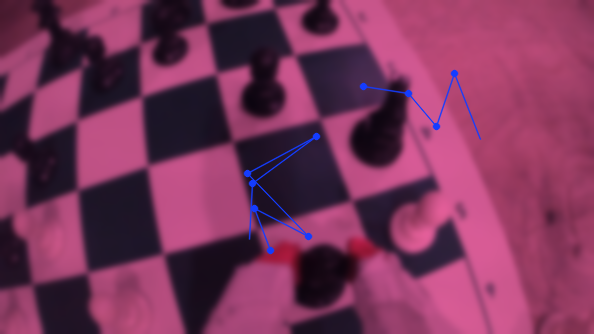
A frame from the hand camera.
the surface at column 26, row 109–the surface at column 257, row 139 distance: 14.4 cm
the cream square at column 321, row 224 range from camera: 14.2 cm
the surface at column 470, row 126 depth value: 16.7 cm
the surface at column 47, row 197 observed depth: 13.4 cm
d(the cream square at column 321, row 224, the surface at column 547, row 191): 11.6 cm
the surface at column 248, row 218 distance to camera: 14.0 cm
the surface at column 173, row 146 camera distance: 15.0 cm
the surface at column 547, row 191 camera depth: 15.7 cm
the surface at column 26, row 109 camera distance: 15.3 cm
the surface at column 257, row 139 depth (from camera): 15.4 cm
